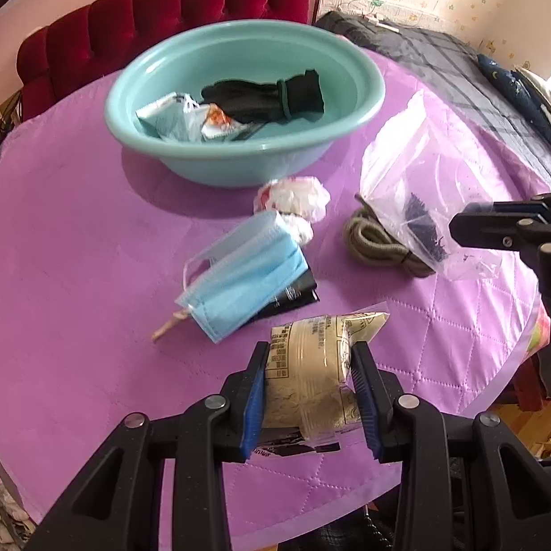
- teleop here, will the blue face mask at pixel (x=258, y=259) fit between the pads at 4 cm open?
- no
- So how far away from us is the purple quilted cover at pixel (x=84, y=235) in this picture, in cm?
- Around 21.0 cm.
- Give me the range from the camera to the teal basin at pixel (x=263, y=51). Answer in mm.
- That's 264 mm.
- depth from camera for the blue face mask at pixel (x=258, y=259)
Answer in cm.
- I'd say 18.2 cm.
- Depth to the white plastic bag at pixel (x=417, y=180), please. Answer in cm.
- Maybe 14.2 cm.
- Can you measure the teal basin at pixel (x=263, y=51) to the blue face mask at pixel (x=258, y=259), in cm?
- roughly 29.7 cm
